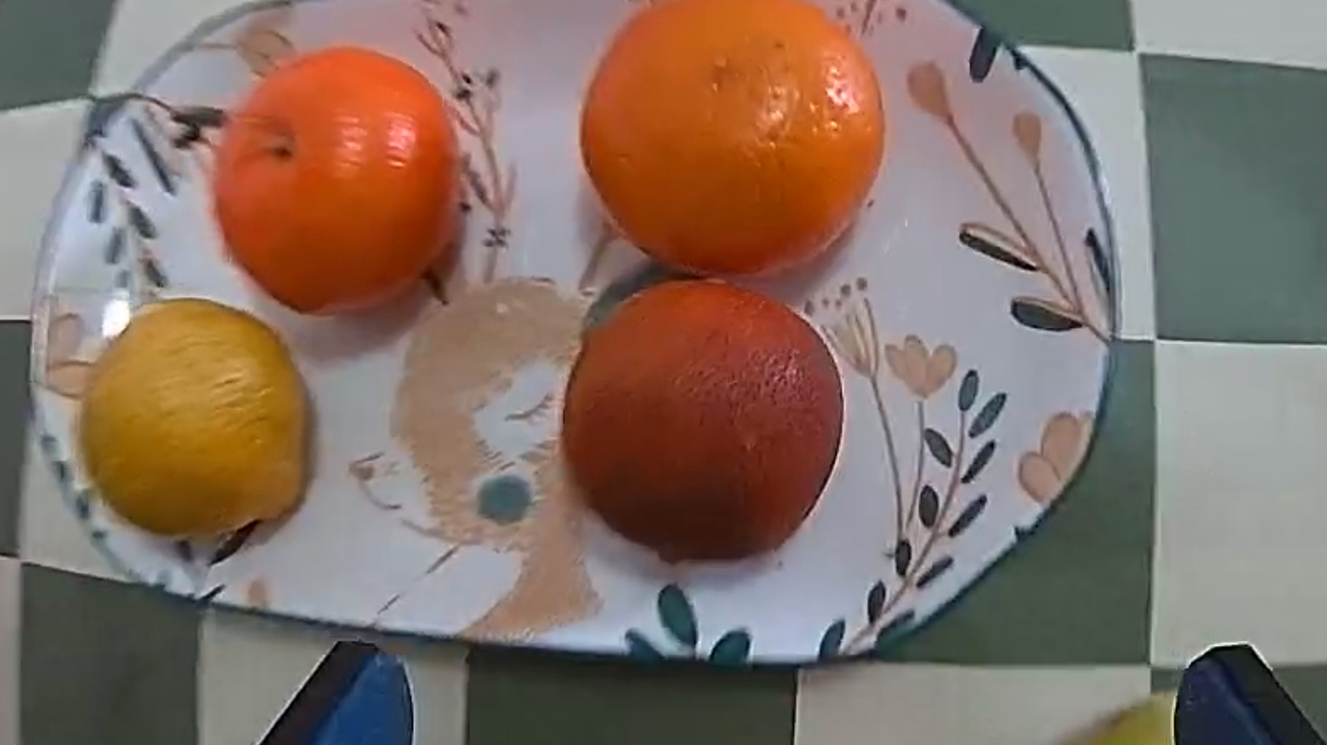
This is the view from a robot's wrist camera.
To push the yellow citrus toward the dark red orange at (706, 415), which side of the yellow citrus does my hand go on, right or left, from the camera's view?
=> left
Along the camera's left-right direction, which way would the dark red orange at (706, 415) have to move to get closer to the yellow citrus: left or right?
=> left
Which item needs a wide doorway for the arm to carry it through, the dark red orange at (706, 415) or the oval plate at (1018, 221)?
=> the oval plate
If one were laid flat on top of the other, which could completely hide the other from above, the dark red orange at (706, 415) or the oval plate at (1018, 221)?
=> the oval plate
